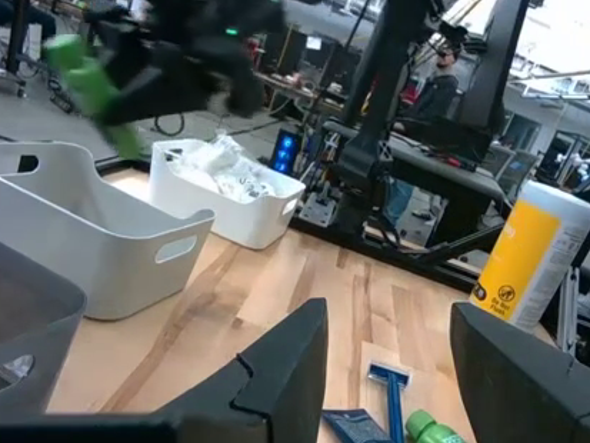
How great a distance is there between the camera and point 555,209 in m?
0.61

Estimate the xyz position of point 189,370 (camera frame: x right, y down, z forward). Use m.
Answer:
(-0.085, 0.122, 0.384)

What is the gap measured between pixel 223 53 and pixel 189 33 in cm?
2.9

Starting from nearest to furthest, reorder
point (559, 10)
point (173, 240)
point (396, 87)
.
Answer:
point (173, 240) < point (396, 87) < point (559, 10)

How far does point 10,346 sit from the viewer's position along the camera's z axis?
9.34 inches

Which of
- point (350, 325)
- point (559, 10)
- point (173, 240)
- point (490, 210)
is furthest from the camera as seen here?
point (559, 10)

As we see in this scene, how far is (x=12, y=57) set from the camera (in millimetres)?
3736

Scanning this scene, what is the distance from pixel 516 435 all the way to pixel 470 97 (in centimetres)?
131.8

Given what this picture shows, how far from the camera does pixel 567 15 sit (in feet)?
12.28

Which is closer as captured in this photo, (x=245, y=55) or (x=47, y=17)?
(x=245, y=55)

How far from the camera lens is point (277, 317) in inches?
19.76

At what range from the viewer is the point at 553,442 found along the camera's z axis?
59 millimetres

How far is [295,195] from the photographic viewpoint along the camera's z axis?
693 mm

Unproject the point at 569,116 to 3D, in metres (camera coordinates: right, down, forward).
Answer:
(2.373, -0.914, 3.778)

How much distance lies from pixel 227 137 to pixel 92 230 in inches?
14.33

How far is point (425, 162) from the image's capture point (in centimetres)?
113.6

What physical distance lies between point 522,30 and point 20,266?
1212 mm

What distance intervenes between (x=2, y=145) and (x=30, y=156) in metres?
0.03

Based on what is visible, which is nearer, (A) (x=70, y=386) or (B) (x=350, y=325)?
(A) (x=70, y=386)

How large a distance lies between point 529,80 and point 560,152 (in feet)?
2.33

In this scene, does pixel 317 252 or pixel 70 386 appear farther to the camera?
pixel 317 252

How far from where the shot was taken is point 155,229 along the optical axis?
0.52 meters

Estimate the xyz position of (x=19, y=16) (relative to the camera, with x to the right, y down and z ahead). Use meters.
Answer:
(-2.002, -1.499, 3.674)
